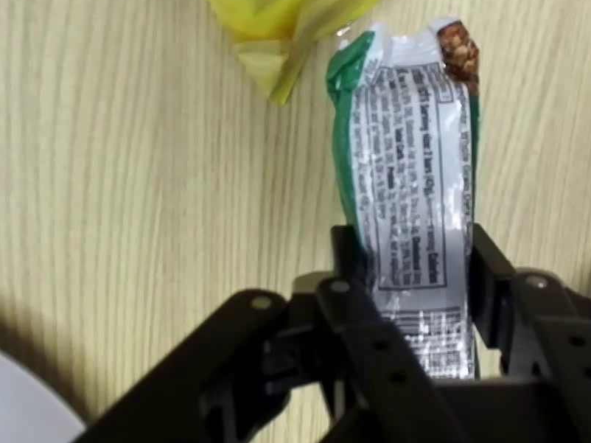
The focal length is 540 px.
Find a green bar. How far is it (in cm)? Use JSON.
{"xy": [412, 164], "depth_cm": 14.1}
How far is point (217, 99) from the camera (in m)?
0.215
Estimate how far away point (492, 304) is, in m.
0.136
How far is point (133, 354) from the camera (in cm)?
24.5
